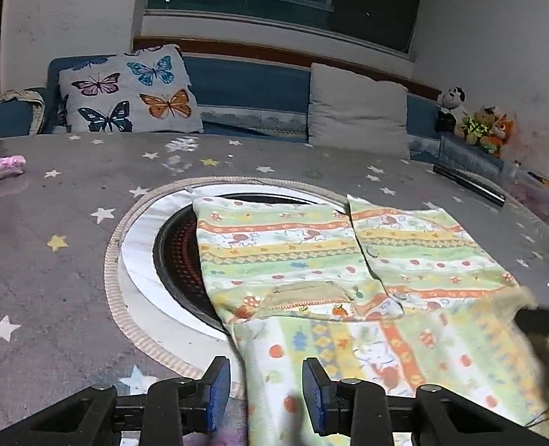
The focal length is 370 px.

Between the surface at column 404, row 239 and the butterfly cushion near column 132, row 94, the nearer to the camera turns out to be the surface at column 404, row 239.
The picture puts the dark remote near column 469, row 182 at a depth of sixty-four centimetres.
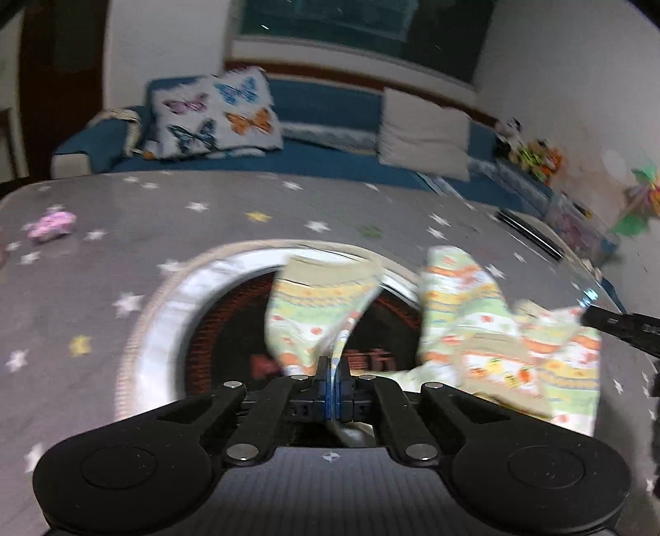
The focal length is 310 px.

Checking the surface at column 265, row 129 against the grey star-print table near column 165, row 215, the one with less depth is the grey star-print table near column 165, row 215.
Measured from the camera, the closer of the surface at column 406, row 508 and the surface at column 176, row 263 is the surface at column 406, row 508.
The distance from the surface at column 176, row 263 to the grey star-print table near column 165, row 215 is ten centimetres.
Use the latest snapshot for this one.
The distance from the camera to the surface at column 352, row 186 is forty-seven centimetres.
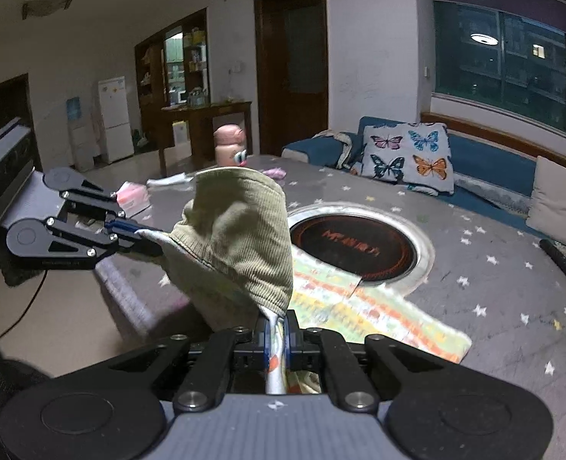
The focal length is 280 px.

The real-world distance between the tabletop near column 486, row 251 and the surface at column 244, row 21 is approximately three hundred thirteen centimetres.
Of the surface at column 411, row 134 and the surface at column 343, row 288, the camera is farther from the surface at column 411, row 134.
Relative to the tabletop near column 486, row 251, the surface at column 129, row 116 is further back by three hundred eighty-one centimetres.
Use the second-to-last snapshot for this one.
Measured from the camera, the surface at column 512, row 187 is one hundred sixty-three centimetres away.
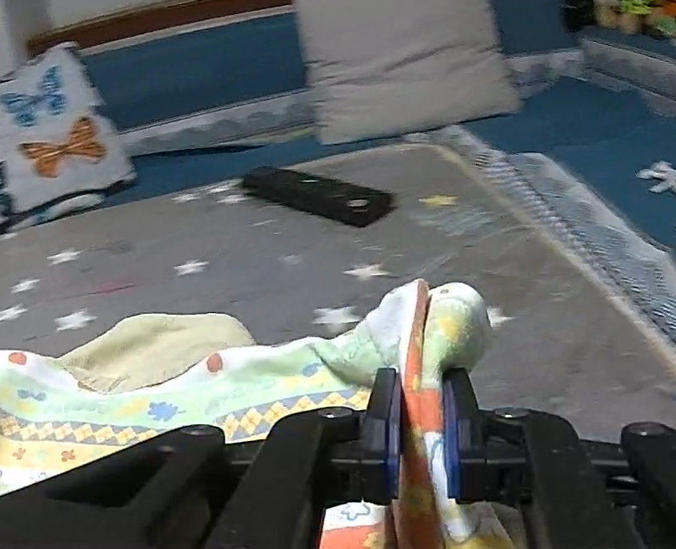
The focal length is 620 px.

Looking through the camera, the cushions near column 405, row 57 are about one hundred sixty-eight centimetres away.
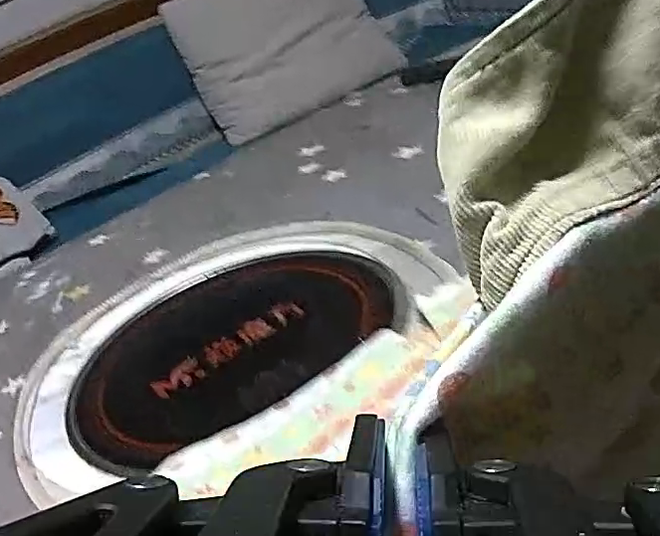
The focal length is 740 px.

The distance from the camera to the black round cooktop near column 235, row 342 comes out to forty-seven centimetres.
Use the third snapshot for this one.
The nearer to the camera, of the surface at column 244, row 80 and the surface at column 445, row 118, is the surface at column 445, row 118.
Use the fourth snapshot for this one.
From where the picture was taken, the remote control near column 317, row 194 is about fifty centimetres away.
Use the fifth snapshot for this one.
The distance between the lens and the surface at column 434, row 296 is forty-four centimetres.
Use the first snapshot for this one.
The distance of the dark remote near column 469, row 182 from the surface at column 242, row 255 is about fifty-four centimetres.
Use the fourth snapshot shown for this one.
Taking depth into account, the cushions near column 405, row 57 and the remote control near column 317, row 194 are one hundred thirty-two centimetres apart.
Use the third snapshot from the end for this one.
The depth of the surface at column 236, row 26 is two hundred fifty-two centimetres.
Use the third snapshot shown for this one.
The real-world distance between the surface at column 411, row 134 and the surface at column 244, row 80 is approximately one hundred ninety-six centimetres.
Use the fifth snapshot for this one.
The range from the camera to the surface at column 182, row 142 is two hundred five centimetres.
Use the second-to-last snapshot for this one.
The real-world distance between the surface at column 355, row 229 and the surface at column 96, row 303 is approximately twenty centimetres.
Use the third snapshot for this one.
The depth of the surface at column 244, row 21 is two hundred forty-three centimetres.
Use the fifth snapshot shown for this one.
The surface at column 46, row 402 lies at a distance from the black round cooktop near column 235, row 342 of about fourteen centimetres.
